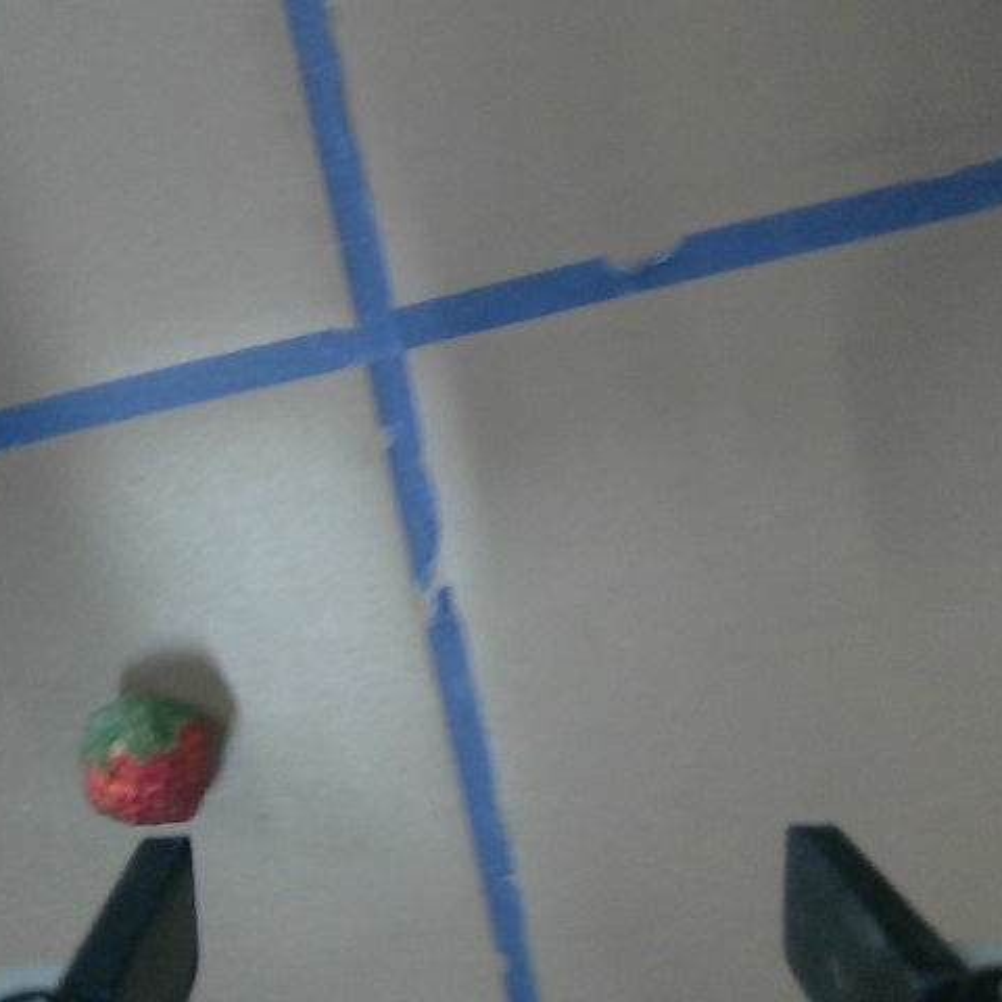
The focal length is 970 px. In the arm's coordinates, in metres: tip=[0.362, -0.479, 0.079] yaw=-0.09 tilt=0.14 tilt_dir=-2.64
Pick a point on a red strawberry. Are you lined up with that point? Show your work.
Red strawberry: pixel (145, 746)
Spot straight below the gripper: (501, 666)
Gap right in the picture ~ -0.087 m
Gap up in the picture ~ -0.015 m
Picture right, in the arm's axes = (cos(yaw), sin(yaw)) = (cos(-0.09), sin(-0.09)) = (0.996, -0.090)
Picture up, in the arm's axes = (-sin(yaw), cos(yaw)) = (0.090, 0.996)
Move = gap right * picture right + gap up * picture up = -0.087 * (0.996, -0.090) + (-0.015) * (0.090, 0.996) = (-0.088, -0.007) m
New position = tip + move = (0.362, -0.479) + (-0.088, -0.007) = (0.274, -0.486) m
Distance to move = sqrt((-0.088)**2 + (-0.007)**2) = 0.088 m
Lined up (within 0.02 m)? 0.088 >= 0.02, so no
